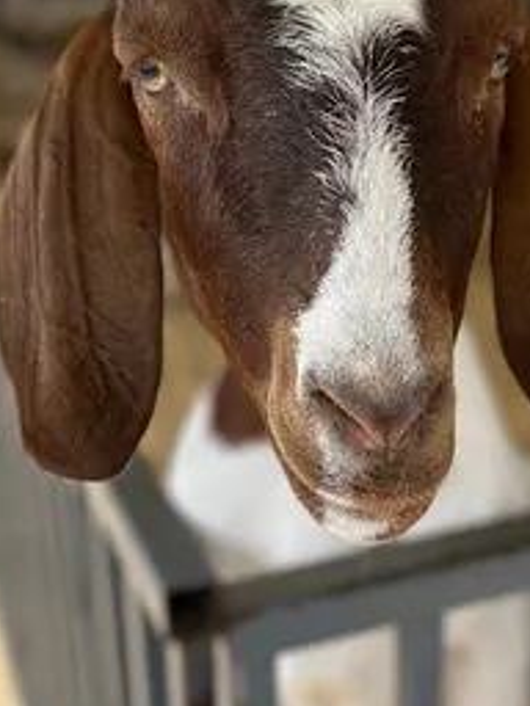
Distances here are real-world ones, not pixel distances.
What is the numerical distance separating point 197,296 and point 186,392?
2480mm

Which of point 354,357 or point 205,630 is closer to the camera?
point 354,357

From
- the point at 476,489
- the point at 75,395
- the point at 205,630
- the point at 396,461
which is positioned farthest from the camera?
the point at 476,489

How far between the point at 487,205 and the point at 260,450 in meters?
0.62

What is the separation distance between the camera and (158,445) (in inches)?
110

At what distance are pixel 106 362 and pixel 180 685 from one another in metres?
0.29

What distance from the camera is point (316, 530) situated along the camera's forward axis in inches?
47.3

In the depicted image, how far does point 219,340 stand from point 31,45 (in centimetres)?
596

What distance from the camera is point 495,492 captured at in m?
1.24

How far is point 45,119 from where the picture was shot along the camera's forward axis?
0.69 m

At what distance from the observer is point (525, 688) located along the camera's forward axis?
52.7 inches

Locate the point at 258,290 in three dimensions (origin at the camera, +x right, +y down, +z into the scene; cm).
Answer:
(0, -3, 60)

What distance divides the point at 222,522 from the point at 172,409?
178cm

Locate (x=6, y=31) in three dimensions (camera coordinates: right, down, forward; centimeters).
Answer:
(-115, -144, 654)

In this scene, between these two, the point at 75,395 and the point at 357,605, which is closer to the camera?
the point at 75,395

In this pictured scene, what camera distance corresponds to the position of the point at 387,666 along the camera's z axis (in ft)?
4.23

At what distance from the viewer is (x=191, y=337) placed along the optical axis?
3.47 meters

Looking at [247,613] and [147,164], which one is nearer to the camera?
[147,164]

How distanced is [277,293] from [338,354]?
48 mm

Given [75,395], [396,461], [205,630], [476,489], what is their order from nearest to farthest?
[396,461] → [75,395] → [205,630] → [476,489]

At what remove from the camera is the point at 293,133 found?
60 cm

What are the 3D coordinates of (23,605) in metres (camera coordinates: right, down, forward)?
(-0.34, 0.35, 1.96)

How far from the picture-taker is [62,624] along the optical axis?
1.46 meters
